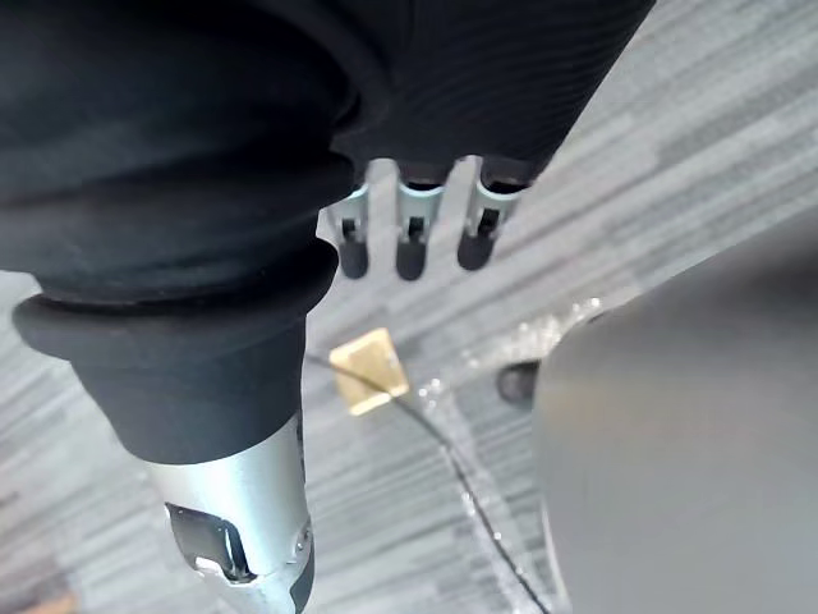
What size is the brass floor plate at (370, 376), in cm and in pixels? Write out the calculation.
True size: about 12.4 cm
Opposite edges: (354, 340), (383, 403)
Apparent size = sqrt((383 - 354)^2 + (403 - 340)^2) = 69 px
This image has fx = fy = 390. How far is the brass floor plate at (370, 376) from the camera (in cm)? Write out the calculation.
Distance from the camera = focal length * true size / apparent size = 390 * 12.4 / 69 = 70.1 cm
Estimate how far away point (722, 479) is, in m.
0.09
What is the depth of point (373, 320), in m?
0.70
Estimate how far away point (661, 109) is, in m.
0.60
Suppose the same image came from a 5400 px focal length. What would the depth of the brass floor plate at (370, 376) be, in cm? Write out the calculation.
Distance from the camera = focal length * true size / apparent size = 5400 * 12.4 / 69 = 970.4 cm
